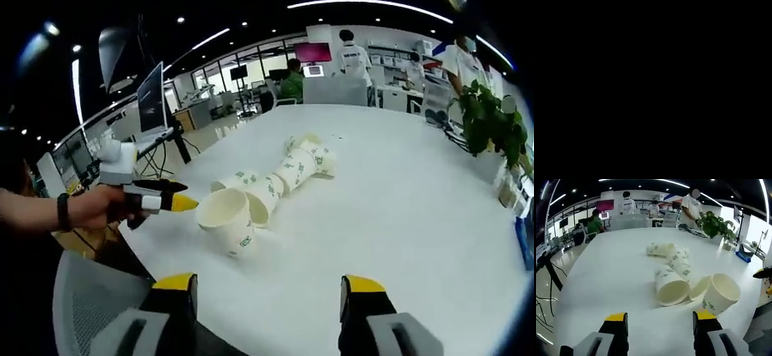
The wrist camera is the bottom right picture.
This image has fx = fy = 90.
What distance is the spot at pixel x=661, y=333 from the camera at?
14.0 cm.
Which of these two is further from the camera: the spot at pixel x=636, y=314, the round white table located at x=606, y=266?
The round white table located at x=606, y=266.
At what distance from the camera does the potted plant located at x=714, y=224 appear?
56.8 cm.
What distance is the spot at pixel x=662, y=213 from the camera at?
480.0 cm.
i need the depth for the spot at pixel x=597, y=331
12.4 cm.
